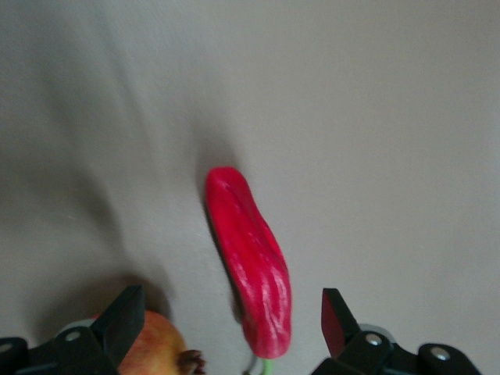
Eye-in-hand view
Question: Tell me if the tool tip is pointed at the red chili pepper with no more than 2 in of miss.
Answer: yes

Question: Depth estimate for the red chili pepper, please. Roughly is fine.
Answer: Maybe 7 in.

